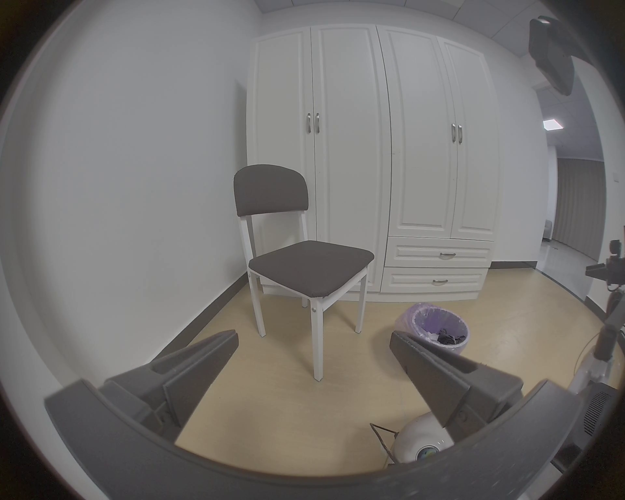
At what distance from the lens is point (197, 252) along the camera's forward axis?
2.657ft

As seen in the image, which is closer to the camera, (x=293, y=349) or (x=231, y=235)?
(x=293, y=349)

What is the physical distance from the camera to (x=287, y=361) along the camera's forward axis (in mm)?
655

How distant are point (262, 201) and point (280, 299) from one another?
71.1 cm

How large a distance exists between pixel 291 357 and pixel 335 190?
84.4 centimetres

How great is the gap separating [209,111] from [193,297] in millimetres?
1084

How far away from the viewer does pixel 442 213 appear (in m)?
0.787

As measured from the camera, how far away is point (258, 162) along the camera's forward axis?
2.859 ft

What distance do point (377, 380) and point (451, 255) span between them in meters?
0.812

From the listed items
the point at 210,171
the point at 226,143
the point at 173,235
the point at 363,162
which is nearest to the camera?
the point at 173,235

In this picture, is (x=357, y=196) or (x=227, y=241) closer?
(x=357, y=196)

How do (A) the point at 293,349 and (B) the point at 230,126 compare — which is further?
(B) the point at 230,126

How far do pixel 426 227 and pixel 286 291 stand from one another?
0.966 m

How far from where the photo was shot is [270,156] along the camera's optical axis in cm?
85.0

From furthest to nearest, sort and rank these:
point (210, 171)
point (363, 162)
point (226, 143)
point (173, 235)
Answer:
point (226, 143) → point (210, 171) → point (363, 162) → point (173, 235)

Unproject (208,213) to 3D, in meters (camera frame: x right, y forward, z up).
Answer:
(-0.604, 0.875, 0.220)

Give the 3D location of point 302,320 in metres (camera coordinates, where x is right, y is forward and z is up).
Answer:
(-0.056, 0.920, -0.395)

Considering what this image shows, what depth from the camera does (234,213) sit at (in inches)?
44.74

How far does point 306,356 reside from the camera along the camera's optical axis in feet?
2.231

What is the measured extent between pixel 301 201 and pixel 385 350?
2.675 feet

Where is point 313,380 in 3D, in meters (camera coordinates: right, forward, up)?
(0.007, 0.563, -0.511)

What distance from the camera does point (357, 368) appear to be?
0.607 m

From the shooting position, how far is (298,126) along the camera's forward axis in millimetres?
773
